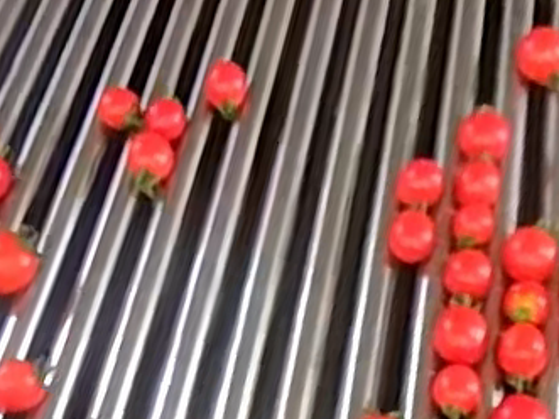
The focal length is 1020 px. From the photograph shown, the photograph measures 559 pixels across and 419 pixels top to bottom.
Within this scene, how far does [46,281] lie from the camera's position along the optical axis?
1.866 ft

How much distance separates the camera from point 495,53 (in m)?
0.668

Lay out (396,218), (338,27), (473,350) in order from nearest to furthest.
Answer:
1. (473,350)
2. (396,218)
3. (338,27)

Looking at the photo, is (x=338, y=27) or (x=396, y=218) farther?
(x=338, y=27)

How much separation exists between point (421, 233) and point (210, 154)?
0.468 feet

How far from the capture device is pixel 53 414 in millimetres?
524

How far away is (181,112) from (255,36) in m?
0.098

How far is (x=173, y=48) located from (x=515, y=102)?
0.223 meters

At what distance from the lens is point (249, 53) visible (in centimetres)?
67.5

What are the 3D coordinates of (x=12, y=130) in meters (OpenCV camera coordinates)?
(-0.168, -0.050, 0.641)

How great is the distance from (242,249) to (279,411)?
0.105m

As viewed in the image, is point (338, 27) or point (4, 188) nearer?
point (4, 188)

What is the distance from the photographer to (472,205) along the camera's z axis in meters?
0.578

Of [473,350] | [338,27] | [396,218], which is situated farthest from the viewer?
[338,27]

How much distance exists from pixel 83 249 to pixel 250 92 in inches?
5.90

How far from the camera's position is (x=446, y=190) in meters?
0.600

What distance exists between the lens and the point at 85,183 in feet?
2.025

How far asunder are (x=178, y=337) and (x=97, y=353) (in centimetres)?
4.5

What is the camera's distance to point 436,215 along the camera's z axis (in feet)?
1.927

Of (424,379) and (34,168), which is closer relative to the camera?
(424,379)

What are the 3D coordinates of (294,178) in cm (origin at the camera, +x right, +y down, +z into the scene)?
(0.9, -1.8, 61.3)

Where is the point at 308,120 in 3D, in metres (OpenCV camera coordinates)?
(0.017, -0.054, 0.636)

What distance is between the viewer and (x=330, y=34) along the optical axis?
683 millimetres
